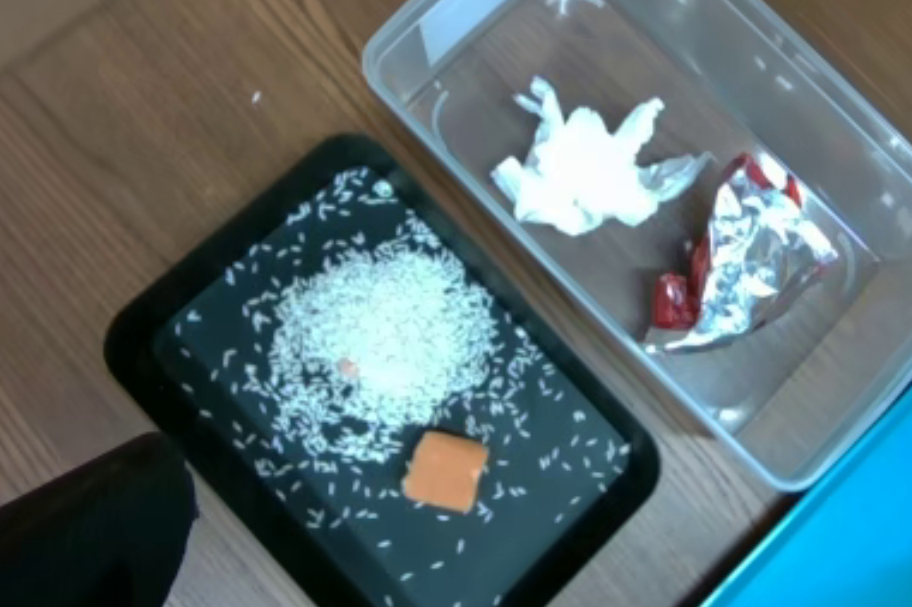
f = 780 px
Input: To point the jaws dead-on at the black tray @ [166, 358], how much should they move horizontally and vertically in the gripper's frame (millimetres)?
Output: Move 227 millimetres left and 207 millimetres down.
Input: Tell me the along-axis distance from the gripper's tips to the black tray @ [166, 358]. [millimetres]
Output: 290 millimetres ahead.
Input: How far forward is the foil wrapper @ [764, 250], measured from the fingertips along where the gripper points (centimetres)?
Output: Around 32 centimetres to go.
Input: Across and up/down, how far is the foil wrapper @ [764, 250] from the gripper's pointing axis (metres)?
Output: Go 0.12 metres right and 0.15 metres down.
